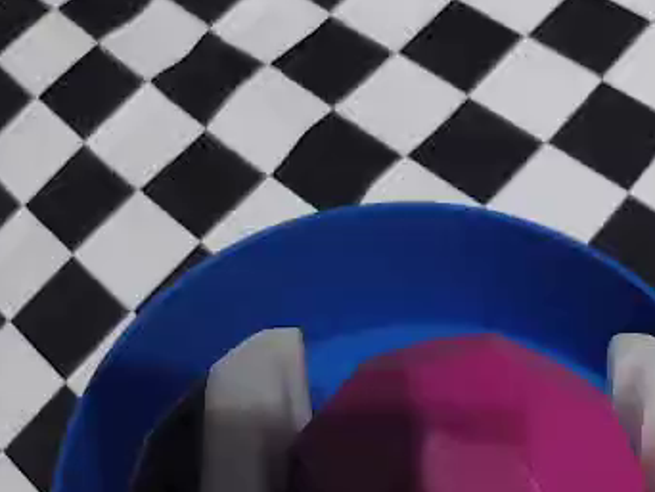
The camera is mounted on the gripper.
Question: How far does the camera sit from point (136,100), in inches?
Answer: 9 inches.

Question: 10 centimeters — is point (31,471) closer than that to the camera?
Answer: No.

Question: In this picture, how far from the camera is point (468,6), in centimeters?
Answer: 24 centimeters.

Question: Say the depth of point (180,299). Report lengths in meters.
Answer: 0.17 meters.

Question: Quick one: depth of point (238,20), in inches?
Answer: 10 inches.

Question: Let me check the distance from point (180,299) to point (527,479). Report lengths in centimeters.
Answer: 9 centimeters.

